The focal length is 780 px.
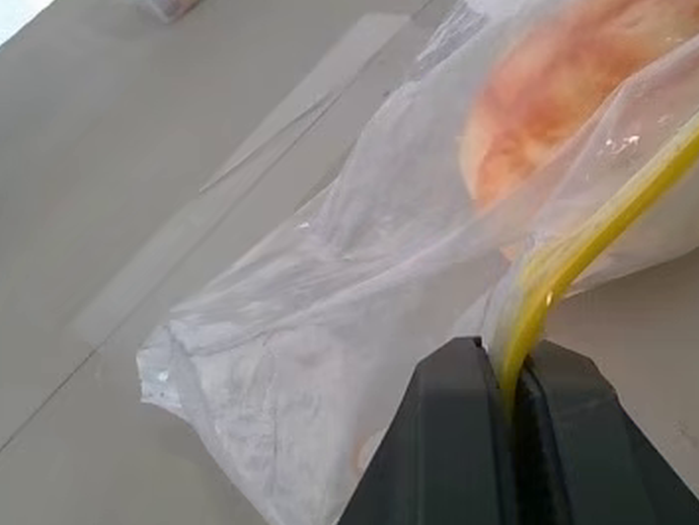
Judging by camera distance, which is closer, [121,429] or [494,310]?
[494,310]

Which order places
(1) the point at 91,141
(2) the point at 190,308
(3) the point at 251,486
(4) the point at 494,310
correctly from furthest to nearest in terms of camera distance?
(1) the point at 91,141, (2) the point at 190,308, (3) the point at 251,486, (4) the point at 494,310

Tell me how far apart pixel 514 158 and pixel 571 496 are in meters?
0.12

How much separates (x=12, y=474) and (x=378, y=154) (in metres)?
0.15

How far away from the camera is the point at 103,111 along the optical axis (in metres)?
0.42

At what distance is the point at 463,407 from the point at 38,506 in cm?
19.1

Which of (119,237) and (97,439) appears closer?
(97,439)

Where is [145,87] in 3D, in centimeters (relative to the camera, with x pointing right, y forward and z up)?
(-10.2, 41.1, 8.8)

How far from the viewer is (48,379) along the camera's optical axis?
0.27 meters

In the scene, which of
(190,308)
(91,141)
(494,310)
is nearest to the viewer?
(494,310)

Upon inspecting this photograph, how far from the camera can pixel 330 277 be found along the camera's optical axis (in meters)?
0.22

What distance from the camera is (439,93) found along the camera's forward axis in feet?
0.75

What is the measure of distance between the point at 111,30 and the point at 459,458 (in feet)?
1.59

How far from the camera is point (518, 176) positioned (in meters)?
0.17

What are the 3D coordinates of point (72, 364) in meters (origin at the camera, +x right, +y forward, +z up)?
(-0.092, 0.270, -0.034)

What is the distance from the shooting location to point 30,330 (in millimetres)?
301

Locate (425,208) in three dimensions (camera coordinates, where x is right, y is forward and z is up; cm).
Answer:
(2.1, 21.1, 1.4)

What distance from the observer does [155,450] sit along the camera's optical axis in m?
0.22

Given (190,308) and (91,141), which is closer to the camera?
(190,308)

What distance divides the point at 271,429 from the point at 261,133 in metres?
0.15

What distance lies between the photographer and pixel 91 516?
0.21 meters

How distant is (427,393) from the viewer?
0.254 ft

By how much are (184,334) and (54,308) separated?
8.9cm
